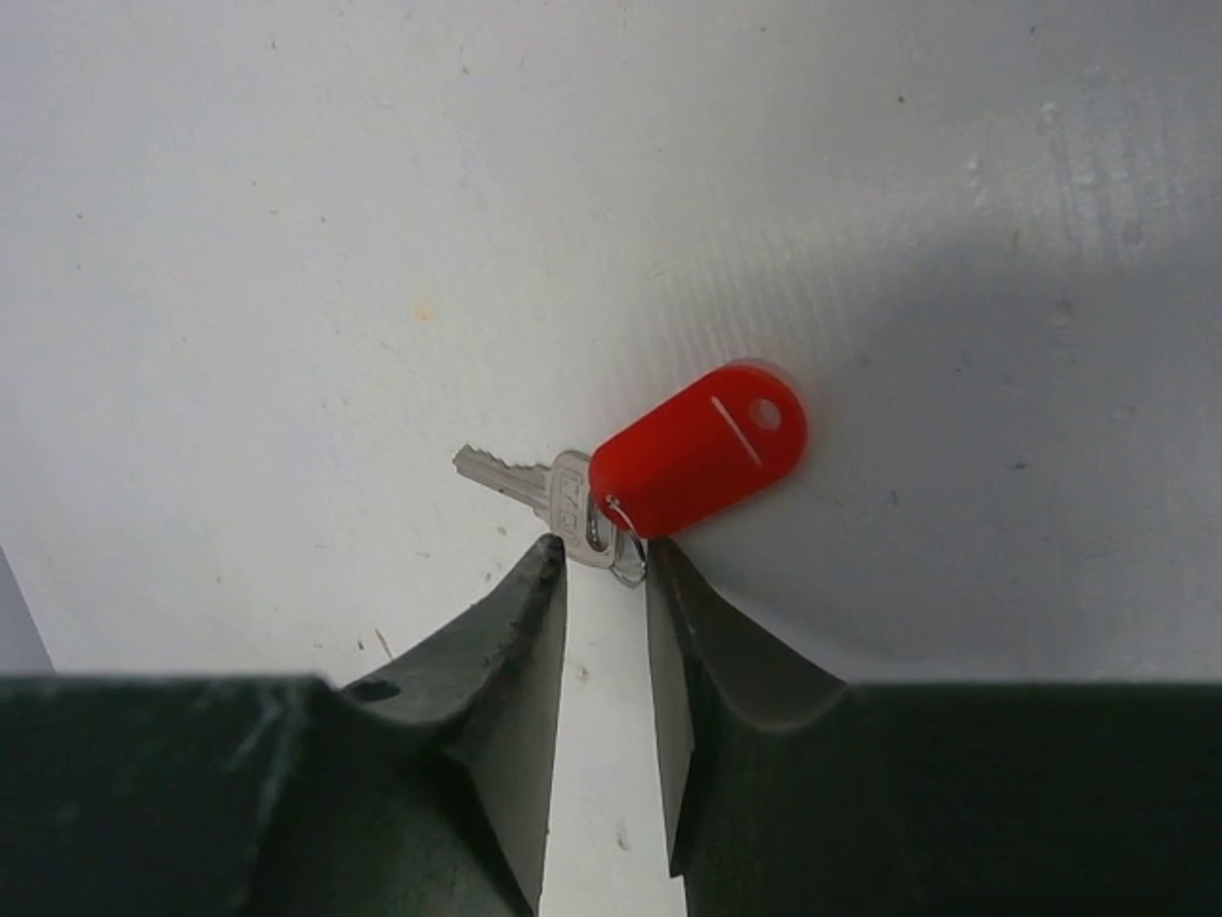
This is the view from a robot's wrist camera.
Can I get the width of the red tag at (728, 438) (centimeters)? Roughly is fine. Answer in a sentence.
The estimated width of the red tag at (728, 438) is 2 cm.
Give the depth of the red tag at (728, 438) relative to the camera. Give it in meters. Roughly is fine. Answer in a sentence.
The distance between the lens and the red tag at (728, 438) is 0.13 m.
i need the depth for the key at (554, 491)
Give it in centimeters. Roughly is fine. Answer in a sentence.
The key at (554, 491) sits 16 cm from the camera.
